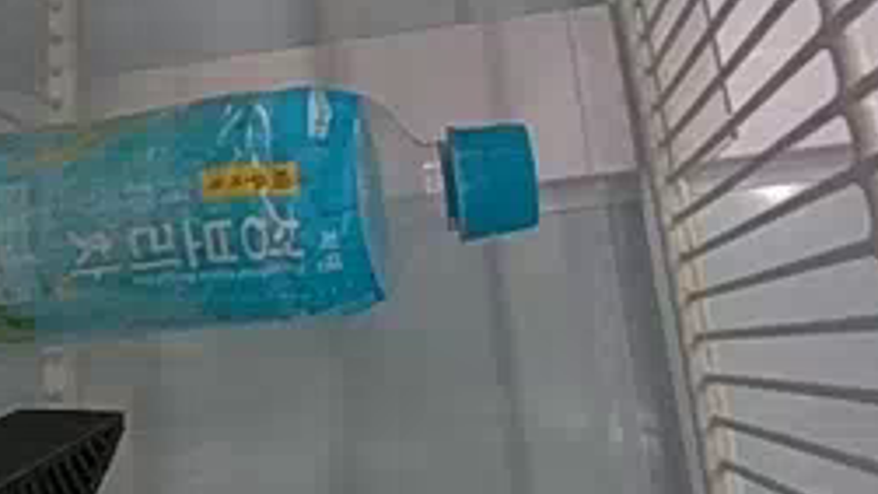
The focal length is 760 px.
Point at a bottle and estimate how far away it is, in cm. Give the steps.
Location: (201, 215)
Edges: (144, 115), (167, 328)
Size in the image = √((167 - 144)² + (328 - 115)²) = 214 px
Actual size ≈ 5.8 cm
Distance = focal length · actual size / size in the image = 760 · 5.8 / 214 = 20.6 cm
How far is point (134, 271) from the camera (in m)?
0.20
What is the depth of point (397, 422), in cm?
35.0
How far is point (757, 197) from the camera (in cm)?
34.9
